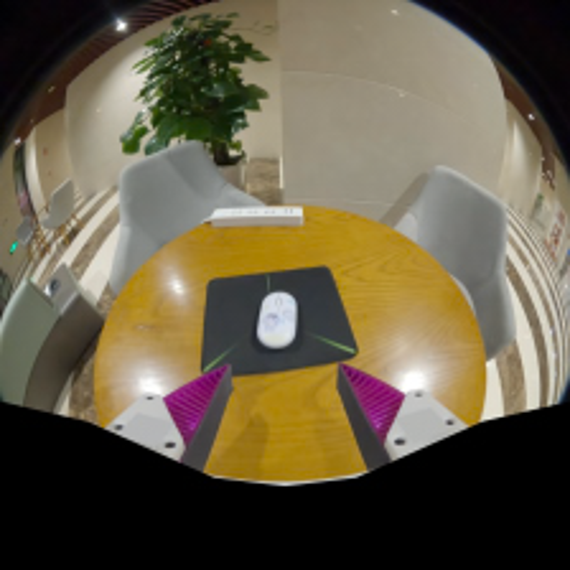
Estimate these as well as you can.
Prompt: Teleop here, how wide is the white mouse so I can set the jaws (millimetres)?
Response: 59

